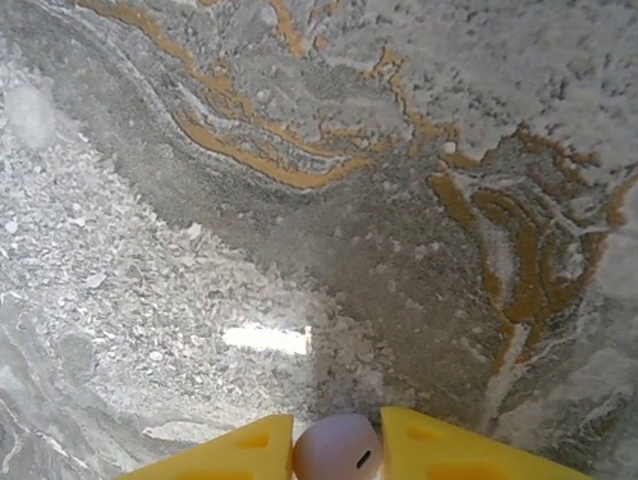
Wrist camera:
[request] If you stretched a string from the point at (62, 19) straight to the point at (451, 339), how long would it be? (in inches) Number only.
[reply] 3.4
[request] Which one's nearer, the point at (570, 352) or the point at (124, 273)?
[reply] point at (570, 352)
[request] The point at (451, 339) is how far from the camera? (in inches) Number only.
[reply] 3.2
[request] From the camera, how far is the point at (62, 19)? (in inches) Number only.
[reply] 3.4
